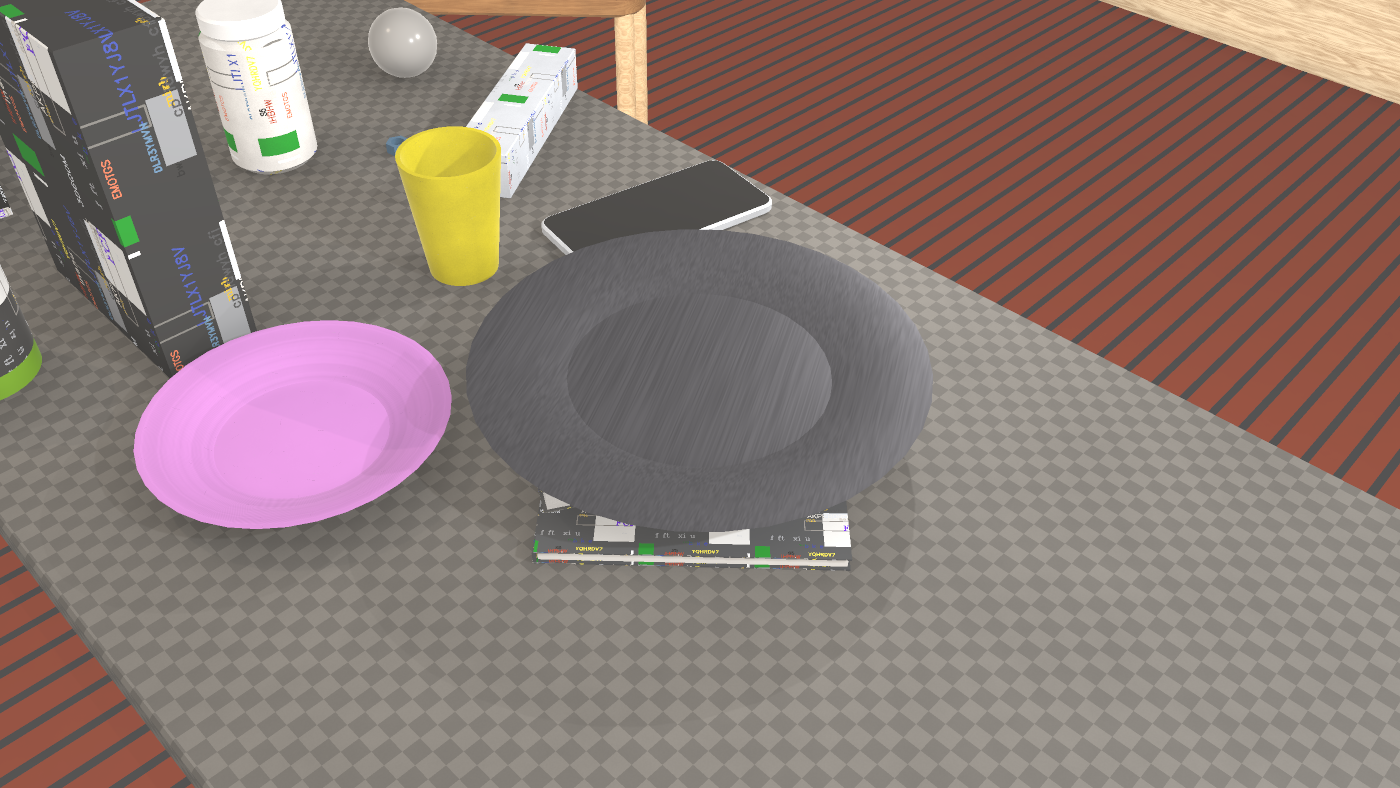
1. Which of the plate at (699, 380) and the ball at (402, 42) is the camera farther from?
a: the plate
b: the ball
b
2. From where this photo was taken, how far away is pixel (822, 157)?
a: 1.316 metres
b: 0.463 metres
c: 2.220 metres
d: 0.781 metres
c
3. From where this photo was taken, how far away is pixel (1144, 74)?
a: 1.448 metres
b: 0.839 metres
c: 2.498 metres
c
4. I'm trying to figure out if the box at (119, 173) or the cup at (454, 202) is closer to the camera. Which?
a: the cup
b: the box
b
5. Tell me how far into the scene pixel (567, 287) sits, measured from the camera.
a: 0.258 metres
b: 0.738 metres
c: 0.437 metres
b
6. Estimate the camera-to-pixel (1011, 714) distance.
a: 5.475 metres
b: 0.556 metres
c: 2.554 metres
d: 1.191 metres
b
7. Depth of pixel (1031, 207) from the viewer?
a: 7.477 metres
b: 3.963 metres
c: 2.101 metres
c
